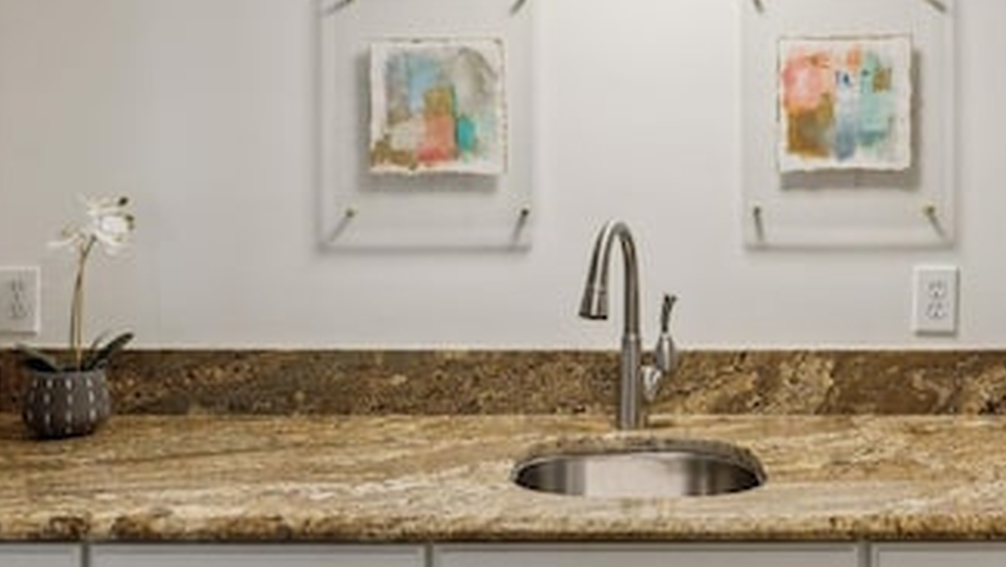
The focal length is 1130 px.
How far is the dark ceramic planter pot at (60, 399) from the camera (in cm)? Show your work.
Endpoints: (21, 404), (111, 404)
True size ≈ 15.5 cm
Size in the image = 111 - 21 = 90 px
Distance from the camera = focal length * true size / size in the image = 1130 * 15.5 / 90 = 194.6 cm
